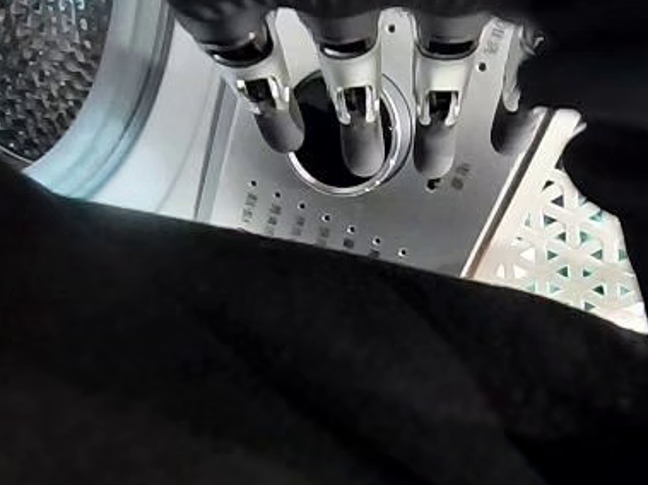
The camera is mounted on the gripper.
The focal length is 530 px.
For the spot at pixel column 17, row 173 versus the spot at pixel column 224, row 207, the deeper object is the spot at pixel column 224, row 207.
Along the camera's viewing axis, the spot at pixel column 353, row 19 is 115 mm out.
The spot at pixel column 127, row 41 appears at a camera distance of 337 mm.
